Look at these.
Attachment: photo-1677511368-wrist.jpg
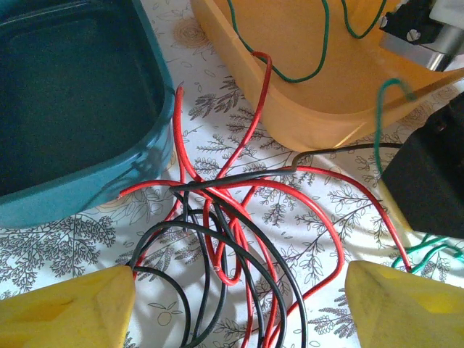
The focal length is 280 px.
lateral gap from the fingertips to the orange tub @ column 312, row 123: right 4.4 cm
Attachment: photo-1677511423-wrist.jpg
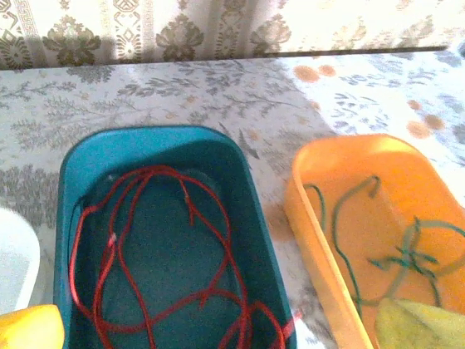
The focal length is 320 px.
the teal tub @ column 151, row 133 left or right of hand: left
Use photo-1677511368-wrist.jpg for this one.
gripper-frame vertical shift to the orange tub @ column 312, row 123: up 2.6 cm
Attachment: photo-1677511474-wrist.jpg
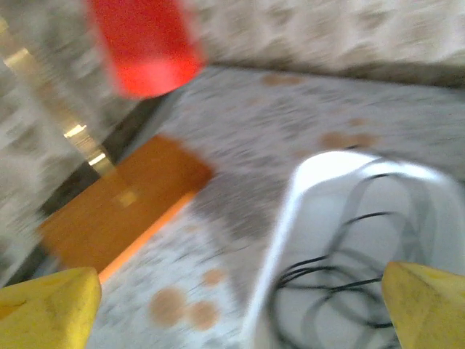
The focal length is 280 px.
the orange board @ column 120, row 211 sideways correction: left 14.7 cm
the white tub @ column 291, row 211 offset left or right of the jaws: right 6.5 cm
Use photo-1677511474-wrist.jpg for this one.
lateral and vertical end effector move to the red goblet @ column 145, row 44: left 6.9 cm / up 6.8 cm
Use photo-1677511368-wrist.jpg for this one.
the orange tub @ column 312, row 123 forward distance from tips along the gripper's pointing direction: 9.4 cm
